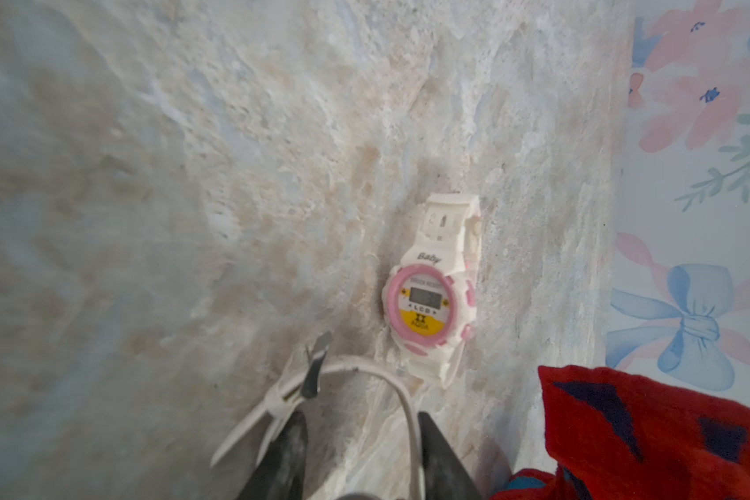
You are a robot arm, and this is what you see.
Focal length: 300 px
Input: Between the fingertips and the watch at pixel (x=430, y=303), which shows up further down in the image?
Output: the fingertips
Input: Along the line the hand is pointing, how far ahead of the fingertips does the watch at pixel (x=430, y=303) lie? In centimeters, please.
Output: 2.1cm
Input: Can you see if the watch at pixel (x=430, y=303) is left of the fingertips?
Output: no
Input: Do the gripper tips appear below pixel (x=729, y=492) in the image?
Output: no
